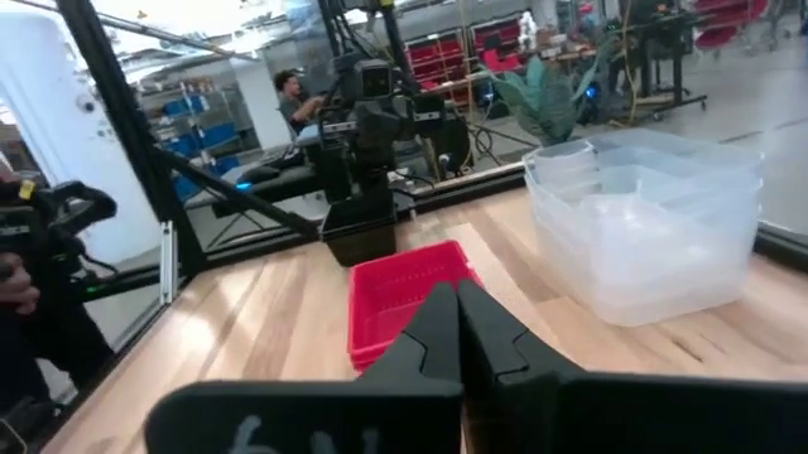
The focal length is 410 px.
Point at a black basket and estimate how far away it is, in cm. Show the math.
Location: (349, 235)
Endpoints: (324, 239), (394, 221)
Size in the image = √((394 − 324)² + (239 − 221)²) = 72 px
Physical size ≈ 10.6 cm
Depth = focal length × physical size ÷ size in the image = 410 × 10.6 ÷ 72 = 60.4 cm
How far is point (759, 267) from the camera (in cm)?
38.8
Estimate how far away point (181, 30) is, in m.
3.68
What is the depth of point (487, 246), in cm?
57.6
